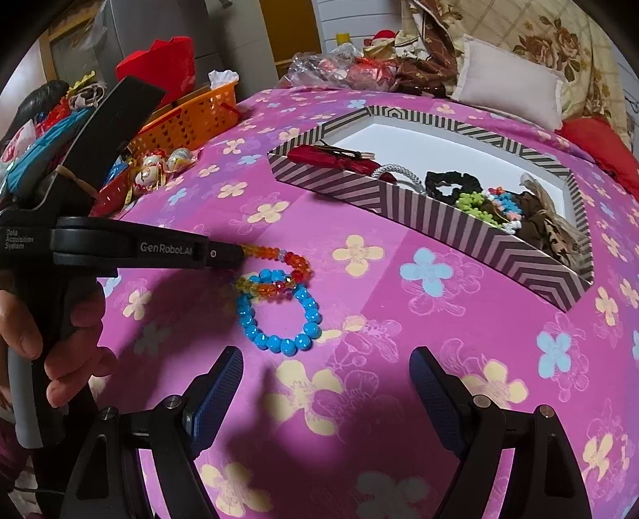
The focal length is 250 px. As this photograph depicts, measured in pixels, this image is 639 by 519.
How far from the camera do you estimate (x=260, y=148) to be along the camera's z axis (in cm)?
38.5

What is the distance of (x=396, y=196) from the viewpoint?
7.23 inches

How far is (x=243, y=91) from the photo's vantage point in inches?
55.83

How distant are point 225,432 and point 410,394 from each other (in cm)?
10.9

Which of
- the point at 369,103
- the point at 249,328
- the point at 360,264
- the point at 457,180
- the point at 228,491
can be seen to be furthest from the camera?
the point at 369,103

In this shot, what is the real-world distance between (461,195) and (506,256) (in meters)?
0.067

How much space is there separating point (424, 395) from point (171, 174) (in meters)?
0.512

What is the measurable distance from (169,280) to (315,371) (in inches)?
6.56

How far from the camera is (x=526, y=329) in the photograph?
0.121 metres

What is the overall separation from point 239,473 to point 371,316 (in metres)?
0.126

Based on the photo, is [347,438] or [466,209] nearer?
[347,438]

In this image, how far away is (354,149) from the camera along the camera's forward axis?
1.032 feet

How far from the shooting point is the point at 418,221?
186 mm

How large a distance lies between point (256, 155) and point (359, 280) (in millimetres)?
295

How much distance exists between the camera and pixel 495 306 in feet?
0.455

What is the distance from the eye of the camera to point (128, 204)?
1.231ft

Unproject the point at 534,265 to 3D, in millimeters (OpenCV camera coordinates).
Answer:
(146, 0, 125)

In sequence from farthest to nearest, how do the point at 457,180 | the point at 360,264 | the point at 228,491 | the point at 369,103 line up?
the point at 369,103 → the point at 457,180 → the point at 360,264 → the point at 228,491

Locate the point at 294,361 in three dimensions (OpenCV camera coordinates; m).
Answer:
(-0.015, 0.060, 0.140)

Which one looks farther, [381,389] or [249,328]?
[249,328]

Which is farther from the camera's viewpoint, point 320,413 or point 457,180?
point 457,180

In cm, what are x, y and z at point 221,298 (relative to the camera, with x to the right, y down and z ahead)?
(-7.6, 2.9, 18.2)

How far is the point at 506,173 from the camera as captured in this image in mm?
242
